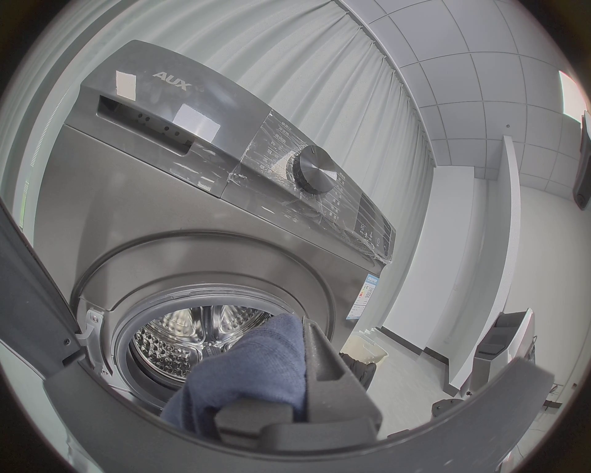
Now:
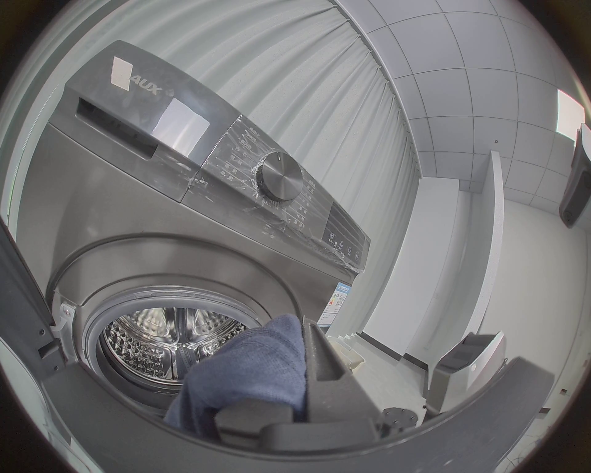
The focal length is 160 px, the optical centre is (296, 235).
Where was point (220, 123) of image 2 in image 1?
[254, 118]
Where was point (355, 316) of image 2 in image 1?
[375, 311]
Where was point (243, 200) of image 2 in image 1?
[282, 193]
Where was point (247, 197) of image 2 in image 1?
[286, 191]
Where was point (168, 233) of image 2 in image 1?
[207, 230]
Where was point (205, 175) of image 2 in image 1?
[244, 170]
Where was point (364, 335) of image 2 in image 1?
[384, 330]
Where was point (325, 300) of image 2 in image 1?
[356, 292]
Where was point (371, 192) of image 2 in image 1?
[387, 184]
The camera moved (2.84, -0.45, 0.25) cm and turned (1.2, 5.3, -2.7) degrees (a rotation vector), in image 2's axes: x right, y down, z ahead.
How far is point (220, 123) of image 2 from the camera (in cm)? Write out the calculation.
Match in image 1: (254, 118)
Lens distortion: too large to triangulate
Depth by eye ≈ 13.7 cm
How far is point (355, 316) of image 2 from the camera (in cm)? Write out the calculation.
Match in image 1: (375, 311)
Lens distortion: too large to triangulate
Depth by eye ≈ 181.9 cm
